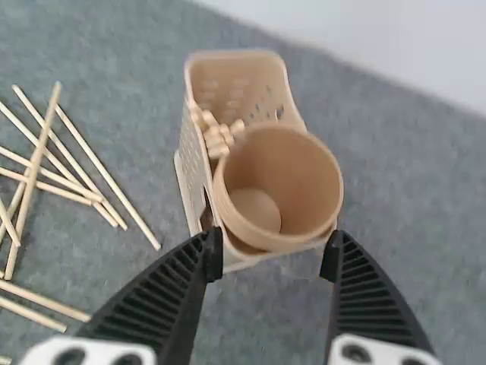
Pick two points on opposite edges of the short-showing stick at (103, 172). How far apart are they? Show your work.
Physical span ≈ 18.5 cm
Endpoints: (56, 107), (159, 248)
Span in the image = sqrt((159 - 56)^2 + (248 - 107)^2) = 175 px
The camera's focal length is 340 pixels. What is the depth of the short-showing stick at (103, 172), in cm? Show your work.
Depth = focal length * physical span / span in the image = 340 * 18.5 / 175 = 35.9 cm
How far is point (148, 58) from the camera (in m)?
0.413
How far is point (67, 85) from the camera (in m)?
0.375
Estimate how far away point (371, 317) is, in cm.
8.5
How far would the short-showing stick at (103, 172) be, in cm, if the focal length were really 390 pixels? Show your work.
Depth = focal length * physical span / span in the image = 390 * 18.5 / 175 = 41.2 cm
